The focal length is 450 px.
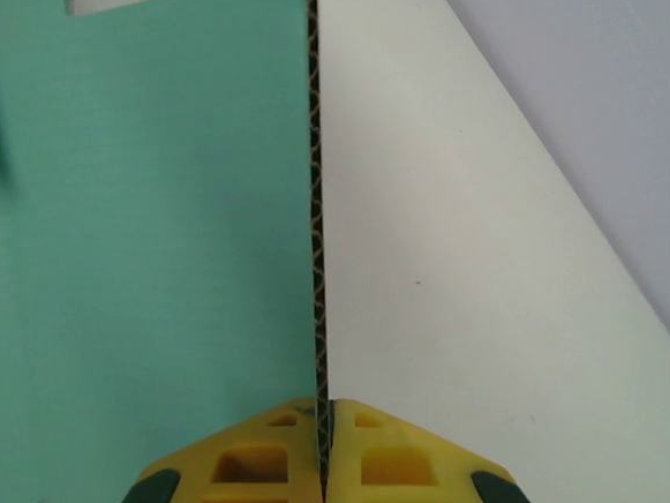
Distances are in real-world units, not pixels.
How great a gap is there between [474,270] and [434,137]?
115 millimetres

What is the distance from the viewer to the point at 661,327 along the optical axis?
449mm

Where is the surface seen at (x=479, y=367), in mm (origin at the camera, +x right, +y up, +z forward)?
(99, -80, 310)

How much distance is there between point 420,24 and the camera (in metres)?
0.422

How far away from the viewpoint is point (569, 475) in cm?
31.7

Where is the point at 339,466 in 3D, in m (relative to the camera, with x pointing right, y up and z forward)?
(0.001, -0.032, 0.066)

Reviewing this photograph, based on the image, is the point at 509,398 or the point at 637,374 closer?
the point at 509,398

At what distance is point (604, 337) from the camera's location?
0.396m

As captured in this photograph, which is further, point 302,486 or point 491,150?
point 491,150

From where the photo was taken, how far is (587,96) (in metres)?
0.426

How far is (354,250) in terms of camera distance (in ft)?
0.954

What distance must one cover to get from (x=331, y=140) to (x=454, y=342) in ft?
0.532

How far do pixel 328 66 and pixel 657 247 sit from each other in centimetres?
37.0

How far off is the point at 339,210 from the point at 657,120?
0.309m

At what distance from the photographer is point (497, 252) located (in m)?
0.362

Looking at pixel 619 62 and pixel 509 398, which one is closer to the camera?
pixel 509 398

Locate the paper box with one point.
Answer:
[128, 210]

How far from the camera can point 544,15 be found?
418mm
